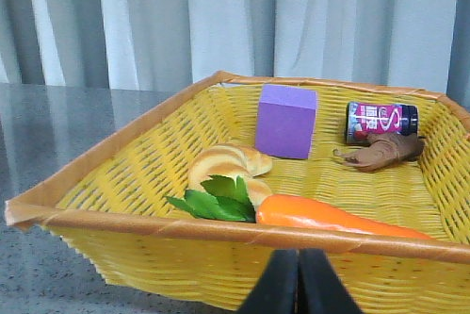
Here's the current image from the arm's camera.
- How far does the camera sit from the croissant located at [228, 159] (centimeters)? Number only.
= 37.5
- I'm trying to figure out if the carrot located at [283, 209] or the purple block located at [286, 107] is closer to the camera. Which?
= carrot
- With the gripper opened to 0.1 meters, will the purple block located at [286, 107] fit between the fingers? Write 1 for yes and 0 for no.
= 1
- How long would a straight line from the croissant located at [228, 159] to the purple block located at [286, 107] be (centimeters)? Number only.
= 11.4
